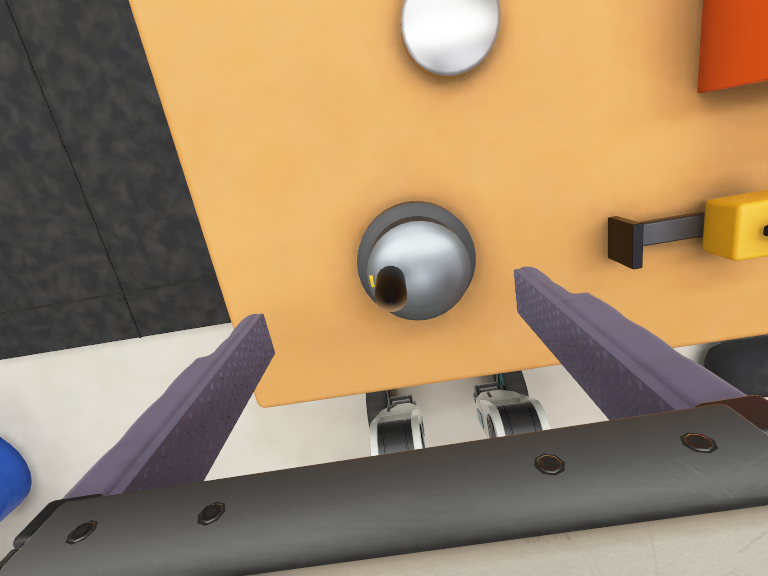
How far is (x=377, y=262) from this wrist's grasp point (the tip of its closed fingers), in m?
0.100

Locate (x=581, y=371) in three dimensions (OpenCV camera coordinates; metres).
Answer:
(0.068, 0.029, 0.137)

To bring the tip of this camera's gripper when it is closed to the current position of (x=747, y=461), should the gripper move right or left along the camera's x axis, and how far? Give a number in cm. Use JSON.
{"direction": "right", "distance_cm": 5.1}

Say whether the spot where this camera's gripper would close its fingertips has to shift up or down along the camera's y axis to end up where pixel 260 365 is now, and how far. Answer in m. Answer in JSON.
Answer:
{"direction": "down", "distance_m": 0.024}

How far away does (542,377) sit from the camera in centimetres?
129.3

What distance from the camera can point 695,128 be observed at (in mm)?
315

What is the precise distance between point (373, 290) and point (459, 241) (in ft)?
0.248

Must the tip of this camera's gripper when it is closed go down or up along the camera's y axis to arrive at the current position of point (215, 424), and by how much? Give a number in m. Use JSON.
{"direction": "down", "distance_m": 0.036}

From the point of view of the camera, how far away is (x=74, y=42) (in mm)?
996

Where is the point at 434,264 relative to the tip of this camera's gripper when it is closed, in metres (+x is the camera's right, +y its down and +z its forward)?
(0.035, -0.030, 0.093)

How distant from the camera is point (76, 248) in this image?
116.2 cm

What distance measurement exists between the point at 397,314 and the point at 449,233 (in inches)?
2.97

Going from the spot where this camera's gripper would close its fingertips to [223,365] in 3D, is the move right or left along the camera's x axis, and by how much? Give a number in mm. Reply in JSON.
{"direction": "left", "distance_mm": 66}

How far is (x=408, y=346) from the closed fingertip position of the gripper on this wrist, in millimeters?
176

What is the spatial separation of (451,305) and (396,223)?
0.077 meters

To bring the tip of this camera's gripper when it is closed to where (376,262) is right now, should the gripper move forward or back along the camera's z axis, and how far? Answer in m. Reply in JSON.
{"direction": "forward", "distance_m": 0.095}

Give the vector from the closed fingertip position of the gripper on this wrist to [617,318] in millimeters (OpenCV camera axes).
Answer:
(74, -3, -76)

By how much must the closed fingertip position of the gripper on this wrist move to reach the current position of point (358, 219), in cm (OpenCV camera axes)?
(-2.5, -7.1, 13.3)

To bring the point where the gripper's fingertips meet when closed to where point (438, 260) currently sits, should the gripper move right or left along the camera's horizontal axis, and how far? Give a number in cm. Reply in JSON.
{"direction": "right", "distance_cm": 3.8}

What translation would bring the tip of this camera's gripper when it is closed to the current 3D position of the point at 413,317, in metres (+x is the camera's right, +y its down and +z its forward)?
(0.020, 0.011, 0.111)
